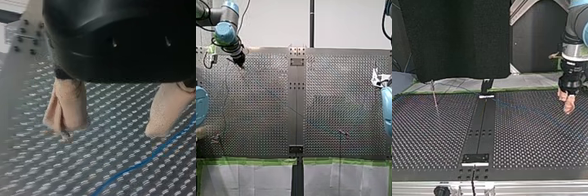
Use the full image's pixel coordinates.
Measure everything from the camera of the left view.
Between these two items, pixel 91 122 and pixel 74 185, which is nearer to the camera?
pixel 74 185

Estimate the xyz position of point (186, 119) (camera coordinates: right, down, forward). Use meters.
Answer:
(0.168, 0.041, 0.465)

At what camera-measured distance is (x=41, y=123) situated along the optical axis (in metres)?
0.390

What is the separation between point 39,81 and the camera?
44.6cm

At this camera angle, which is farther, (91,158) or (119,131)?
(119,131)

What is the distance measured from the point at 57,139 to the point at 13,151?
0.064 meters

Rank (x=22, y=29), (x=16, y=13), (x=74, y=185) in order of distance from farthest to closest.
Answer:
(x=16, y=13)
(x=22, y=29)
(x=74, y=185)

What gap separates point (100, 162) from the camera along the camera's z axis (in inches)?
14.43

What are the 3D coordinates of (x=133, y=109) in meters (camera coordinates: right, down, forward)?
(0.065, 0.022, 0.452)

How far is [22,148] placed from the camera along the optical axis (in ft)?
1.161

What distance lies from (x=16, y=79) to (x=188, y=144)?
319mm

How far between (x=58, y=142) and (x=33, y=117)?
5.9 centimetres

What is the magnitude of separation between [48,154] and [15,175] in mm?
52

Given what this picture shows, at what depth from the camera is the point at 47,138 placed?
374 millimetres

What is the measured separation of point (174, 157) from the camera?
15.82 inches

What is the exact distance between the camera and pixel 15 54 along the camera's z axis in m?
0.477

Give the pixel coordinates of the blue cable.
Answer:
(190,122)

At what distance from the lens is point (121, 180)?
1.163ft
